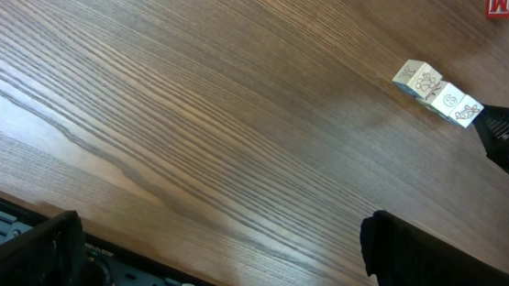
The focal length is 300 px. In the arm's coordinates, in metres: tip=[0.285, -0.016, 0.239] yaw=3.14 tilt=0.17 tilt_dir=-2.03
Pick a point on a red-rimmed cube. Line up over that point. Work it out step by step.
Red-rimmed cube: pixel (503, 7)
Spot straight below the gripper: (209, 85)
Error right in the image: about 0.315 m
Error up in the image: about 0.087 m
Image right, in the arm's axes = (cos(yaw), sin(yaw)) = (cos(3.14), sin(3.14)) = (-1.000, 0.002)
Image up, in the arm's axes = (-sin(yaw), cos(yaw)) = (-0.002, -1.000)
Move = error right * image right + error up * image up = 0.315 * (-1.000, 0.002) + 0.087 * (-0.002, -1.000) = (-0.315, -0.086) m
New position = tip + move = (0.285, -0.016) + (-0.315, -0.086) = (-0.030, -0.102) m
Distance to move = sqrt((-0.315)^2 + (-0.086)^2) = 0.327 m
Already lined up (within 0.02 m)? 0.327 >= 0.02, so no
